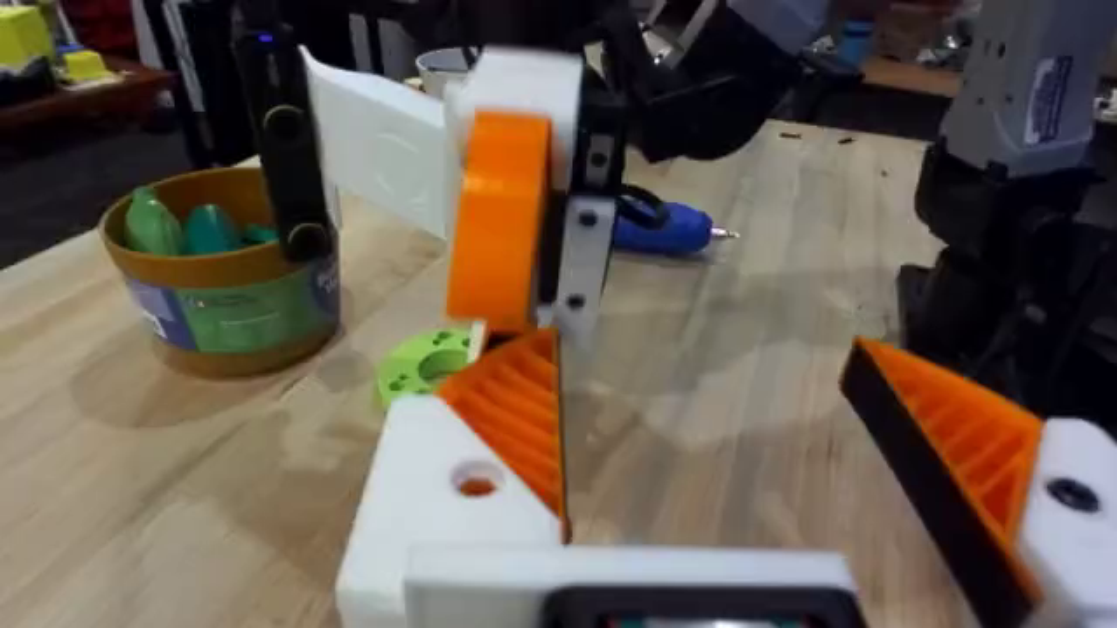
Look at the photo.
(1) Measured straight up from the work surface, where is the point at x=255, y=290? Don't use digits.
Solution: Seven centimetres
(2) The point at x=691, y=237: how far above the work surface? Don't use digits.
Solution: Three centimetres
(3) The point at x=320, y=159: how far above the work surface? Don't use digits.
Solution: Seventeen centimetres
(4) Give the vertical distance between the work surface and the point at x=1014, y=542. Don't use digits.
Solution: Seventeen centimetres
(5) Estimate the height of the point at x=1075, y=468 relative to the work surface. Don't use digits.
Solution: Eighteen centimetres
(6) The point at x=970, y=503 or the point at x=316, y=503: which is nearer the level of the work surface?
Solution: The point at x=316, y=503
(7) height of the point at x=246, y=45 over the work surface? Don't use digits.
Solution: Twenty-two centimetres
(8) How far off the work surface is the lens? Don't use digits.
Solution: Twenty-nine centimetres
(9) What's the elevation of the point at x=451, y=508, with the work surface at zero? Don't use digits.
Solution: Twenty centimetres
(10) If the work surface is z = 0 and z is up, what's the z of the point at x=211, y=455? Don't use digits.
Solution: Zero centimetres
